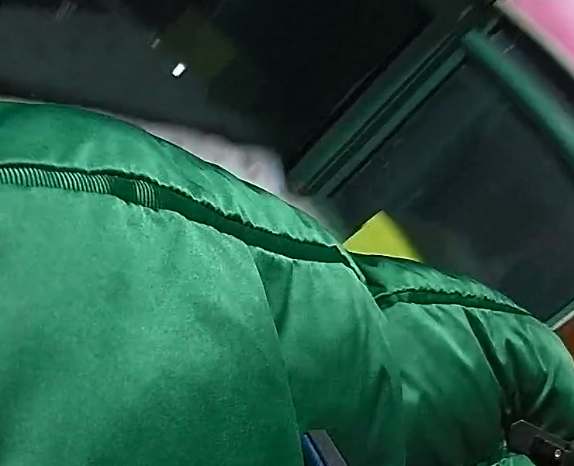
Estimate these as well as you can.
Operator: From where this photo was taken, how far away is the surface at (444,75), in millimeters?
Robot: 691 mm
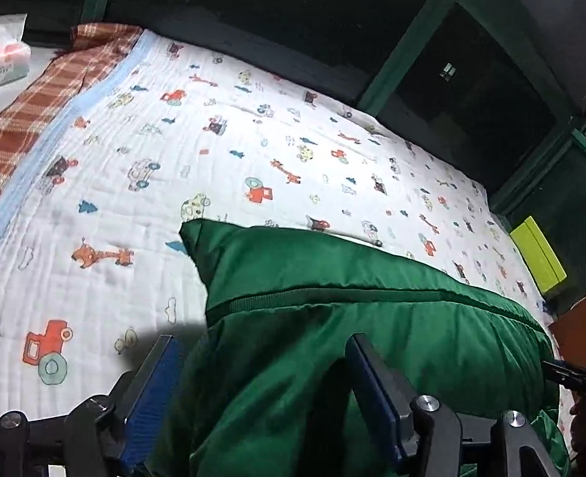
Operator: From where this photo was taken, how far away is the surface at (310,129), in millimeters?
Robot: 524 mm
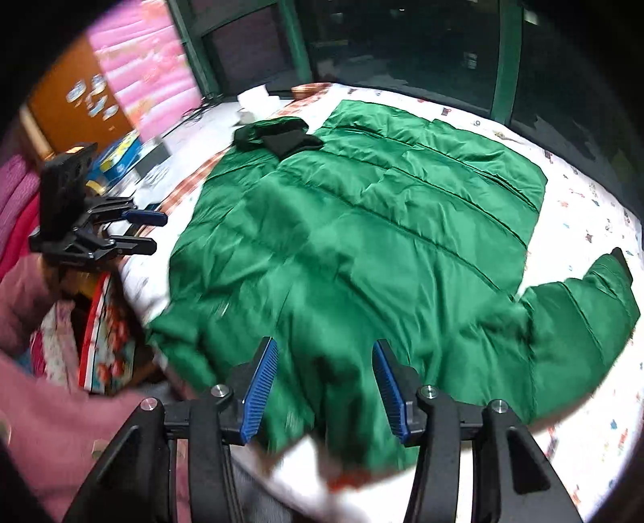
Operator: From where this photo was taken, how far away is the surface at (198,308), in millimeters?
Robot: 225 mm
